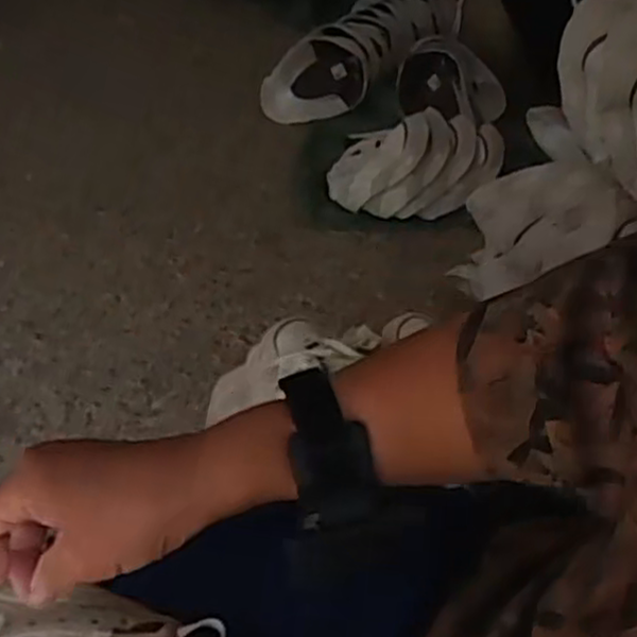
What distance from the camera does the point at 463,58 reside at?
4.700 ft

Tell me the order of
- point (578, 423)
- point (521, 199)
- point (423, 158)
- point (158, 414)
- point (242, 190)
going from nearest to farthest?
point (578, 423) < point (521, 199) < point (158, 414) < point (423, 158) < point (242, 190)

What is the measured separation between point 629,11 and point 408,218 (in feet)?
1.923

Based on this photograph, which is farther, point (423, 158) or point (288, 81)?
point (288, 81)

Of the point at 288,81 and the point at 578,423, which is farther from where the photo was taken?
the point at 288,81

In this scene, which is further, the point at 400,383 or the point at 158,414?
the point at 158,414

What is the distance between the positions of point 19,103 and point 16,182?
239 mm

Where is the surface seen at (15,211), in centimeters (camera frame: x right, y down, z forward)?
(-50.1, -18.1, 134.7)

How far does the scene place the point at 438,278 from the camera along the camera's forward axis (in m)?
1.212

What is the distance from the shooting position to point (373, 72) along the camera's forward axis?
4.946ft

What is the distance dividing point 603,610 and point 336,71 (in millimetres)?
1364

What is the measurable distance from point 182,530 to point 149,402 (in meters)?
0.716

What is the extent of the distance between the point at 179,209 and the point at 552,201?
0.728 meters

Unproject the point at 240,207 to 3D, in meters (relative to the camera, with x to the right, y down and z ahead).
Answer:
(-0.133, -0.192, 1.355)

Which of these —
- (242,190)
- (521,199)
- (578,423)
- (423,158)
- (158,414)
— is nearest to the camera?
(578,423)

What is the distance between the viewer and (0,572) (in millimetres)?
406

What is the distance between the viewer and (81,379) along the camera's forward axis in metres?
1.093

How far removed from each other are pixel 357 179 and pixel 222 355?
0.360 m

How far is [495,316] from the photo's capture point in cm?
35.4

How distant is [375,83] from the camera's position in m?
1.526

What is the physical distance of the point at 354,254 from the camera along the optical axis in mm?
1273

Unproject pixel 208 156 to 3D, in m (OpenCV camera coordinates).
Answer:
(-0.198, -0.294, 1.421)

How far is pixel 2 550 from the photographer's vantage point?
399 mm
